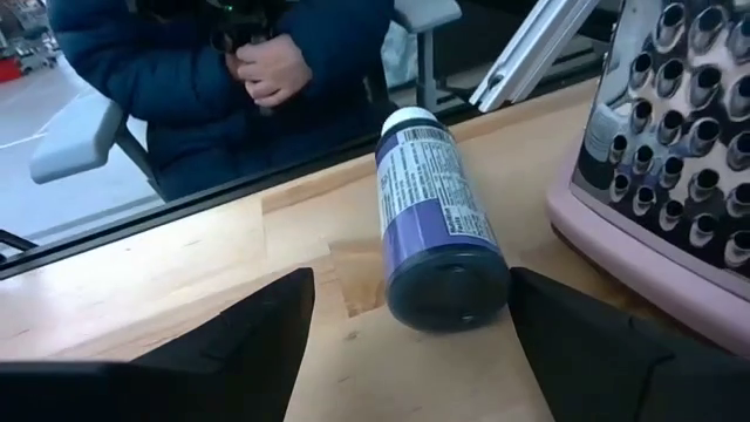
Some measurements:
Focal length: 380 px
Suppose someone exchanges the positions of the pink-framed metal grater and the purple-labelled bottle at (x=436, y=223); where would the purple-labelled bottle at (x=436, y=223) sit relative to the pink-framed metal grater in the photo, left or right?
[a] right [b] left
[a] right

If this image were a map with north pointing down, which of the purple-labelled bottle at (x=436, y=223) or the pink-framed metal grater would lie further north?
[a] the pink-framed metal grater [b] the purple-labelled bottle
[b] the purple-labelled bottle

Of the pink-framed metal grater and the purple-labelled bottle at (x=436, y=223), how many sit further left in the photo than the purple-labelled bottle at (x=436, y=223): one or none?
[a] one [b] none
[b] none

Viewed upside down, would the pink-framed metal grater look higher in the photo than the purple-labelled bottle at (x=436, y=223)?
[a] no [b] yes
[a] no

